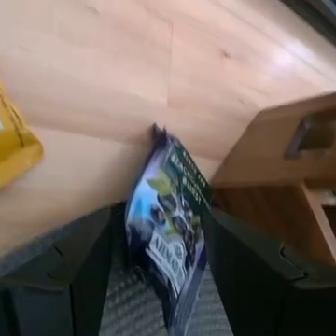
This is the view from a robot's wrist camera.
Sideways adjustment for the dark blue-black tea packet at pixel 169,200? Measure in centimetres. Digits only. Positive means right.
0.6

